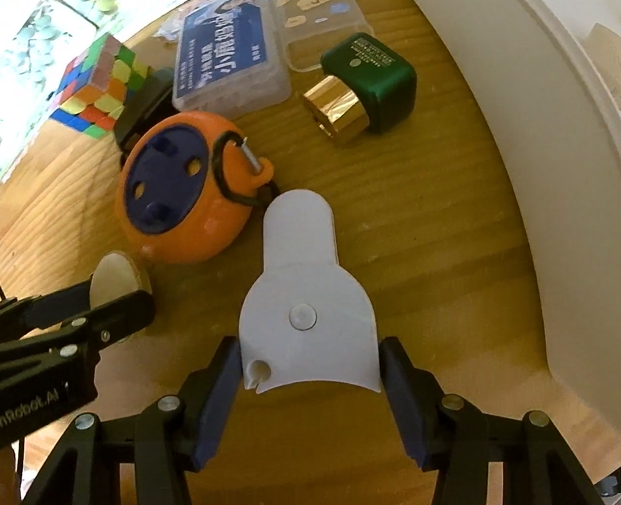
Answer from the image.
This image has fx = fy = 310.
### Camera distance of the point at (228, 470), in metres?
0.142 metres

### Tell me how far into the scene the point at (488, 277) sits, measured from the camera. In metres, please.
0.121 metres

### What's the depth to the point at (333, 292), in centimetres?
10.8 centimetres

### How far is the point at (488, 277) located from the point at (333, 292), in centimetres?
7.3 centimetres

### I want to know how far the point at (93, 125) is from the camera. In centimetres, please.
17.3 centimetres

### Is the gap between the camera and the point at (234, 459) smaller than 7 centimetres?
No

